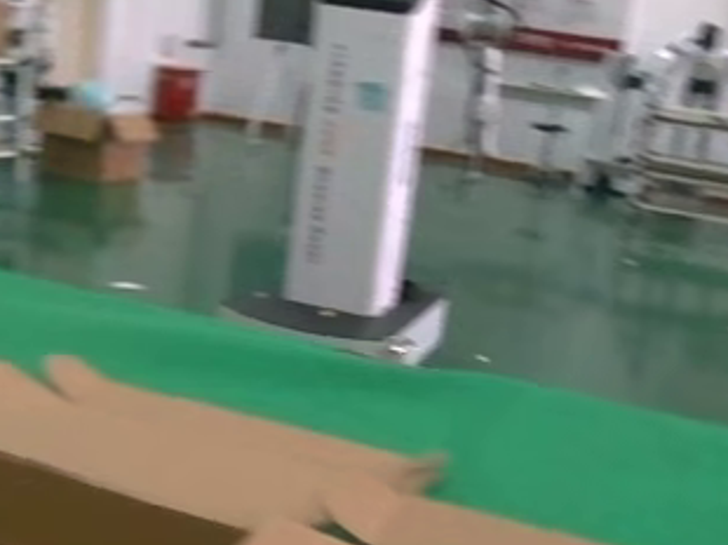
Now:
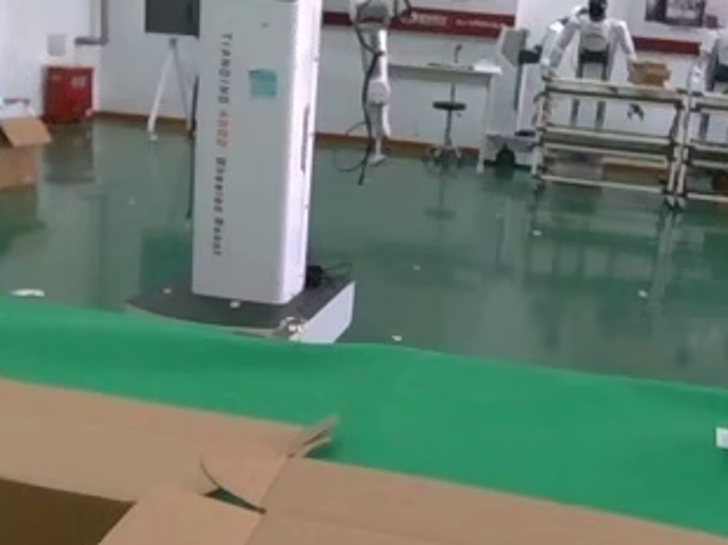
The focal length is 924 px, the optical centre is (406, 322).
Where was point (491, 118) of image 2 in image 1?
[591, 142]
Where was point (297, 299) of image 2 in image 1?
[389, 313]
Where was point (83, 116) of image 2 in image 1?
[188, 116]
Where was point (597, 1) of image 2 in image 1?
[709, 30]
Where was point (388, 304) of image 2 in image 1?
[476, 323]
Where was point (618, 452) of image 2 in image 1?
out of view
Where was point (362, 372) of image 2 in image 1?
[470, 402]
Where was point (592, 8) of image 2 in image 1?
[703, 36]
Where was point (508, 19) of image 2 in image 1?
[615, 44]
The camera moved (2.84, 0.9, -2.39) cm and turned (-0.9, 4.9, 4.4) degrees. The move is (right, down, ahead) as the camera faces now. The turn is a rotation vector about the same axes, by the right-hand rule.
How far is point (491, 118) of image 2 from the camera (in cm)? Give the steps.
Match in image 1: (591, 142)
Lens distortion: small
Without the rotation = (591, 142) rotated by (0.9, -4.9, -4.4) degrees = (496, 119)
Parallax in x = 496 − 491 = 5 px, too small to triangulate
Depth ≈ 644.3 cm
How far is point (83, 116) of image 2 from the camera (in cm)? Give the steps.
Match in image 1: (188, 116)
Lens distortion: small
Without the rotation = (188, 116) rotated by (0.9, -4.9, -4.4) degrees = (85, 116)
Parallax in x = 85 − 83 = 2 px, too small to triangulate
Depth ≈ 699.9 cm
